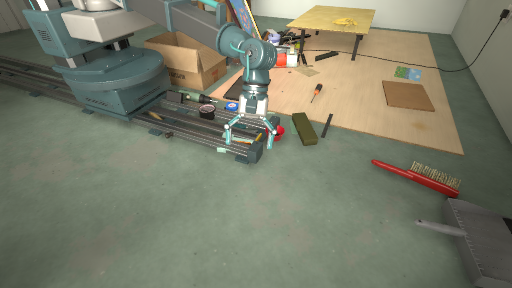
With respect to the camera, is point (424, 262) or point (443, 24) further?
point (443, 24)

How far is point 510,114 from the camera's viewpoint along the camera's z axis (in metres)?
1.112

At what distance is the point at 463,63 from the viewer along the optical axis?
5.731ft

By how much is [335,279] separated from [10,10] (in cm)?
354.9

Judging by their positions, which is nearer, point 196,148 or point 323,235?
point 323,235

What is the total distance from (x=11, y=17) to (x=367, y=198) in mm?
3507

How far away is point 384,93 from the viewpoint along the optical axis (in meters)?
1.388

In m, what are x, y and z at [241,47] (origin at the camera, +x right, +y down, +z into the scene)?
(-0.033, -0.223, 0.564)

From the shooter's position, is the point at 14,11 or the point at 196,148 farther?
the point at 14,11

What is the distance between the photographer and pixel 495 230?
0.733 metres

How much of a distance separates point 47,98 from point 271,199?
1.420 metres

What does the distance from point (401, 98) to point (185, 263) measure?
51.45 inches

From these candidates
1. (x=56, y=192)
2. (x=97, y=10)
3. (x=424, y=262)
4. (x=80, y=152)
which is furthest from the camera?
(x=80, y=152)

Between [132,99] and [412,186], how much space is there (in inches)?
47.03

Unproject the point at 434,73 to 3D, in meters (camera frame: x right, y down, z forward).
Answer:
(1.166, -0.460, 1.596)

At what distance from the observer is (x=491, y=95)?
1.312m

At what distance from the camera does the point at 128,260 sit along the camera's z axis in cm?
67.3

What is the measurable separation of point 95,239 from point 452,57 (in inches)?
95.85

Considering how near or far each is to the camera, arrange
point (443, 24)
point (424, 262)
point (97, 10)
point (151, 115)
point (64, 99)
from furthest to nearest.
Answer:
point (443, 24) > point (64, 99) > point (151, 115) > point (97, 10) > point (424, 262)

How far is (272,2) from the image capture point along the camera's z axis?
2.777 meters

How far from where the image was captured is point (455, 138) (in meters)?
1.068

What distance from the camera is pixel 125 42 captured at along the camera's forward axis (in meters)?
1.242

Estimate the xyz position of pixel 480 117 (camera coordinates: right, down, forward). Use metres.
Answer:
(1.112, -0.131, 1.210)
